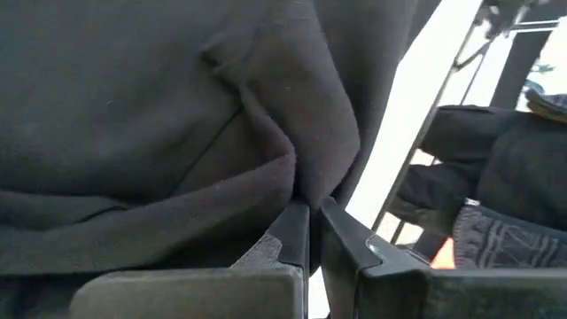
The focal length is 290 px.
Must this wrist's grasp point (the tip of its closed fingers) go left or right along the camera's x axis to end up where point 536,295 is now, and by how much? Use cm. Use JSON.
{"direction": "right", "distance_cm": 2.1}

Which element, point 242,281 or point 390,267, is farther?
point 390,267

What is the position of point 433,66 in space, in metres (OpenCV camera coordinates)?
(0.161, -0.105, 0.310)

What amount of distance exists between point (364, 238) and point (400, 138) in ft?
0.900

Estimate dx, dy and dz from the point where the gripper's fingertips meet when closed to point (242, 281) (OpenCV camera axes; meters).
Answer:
(-0.015, -0.004, -0.074)

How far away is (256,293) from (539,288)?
0.115 feet

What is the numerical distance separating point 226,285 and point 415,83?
0.322 metres

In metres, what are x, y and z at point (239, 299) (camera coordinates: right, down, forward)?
(-0.006, 0.017, 0.036)

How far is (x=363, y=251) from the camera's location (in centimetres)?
6.5

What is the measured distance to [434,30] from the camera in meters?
0.294

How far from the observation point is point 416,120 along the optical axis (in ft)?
1.064

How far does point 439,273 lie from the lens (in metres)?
0.035

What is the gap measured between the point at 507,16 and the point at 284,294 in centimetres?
39.5

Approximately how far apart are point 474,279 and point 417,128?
326mm

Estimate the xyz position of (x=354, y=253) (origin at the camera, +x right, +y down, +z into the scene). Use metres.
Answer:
(0.015, 0.020, 0.064)

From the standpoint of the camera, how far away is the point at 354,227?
79mm

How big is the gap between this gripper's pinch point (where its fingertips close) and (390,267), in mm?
53

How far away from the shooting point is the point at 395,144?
31.8 cm

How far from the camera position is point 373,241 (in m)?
0.070

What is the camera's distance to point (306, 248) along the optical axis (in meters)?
0.071

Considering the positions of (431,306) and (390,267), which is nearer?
(431,306)

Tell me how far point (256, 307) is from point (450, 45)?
1.202 feet

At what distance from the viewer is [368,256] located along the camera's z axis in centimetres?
6.3
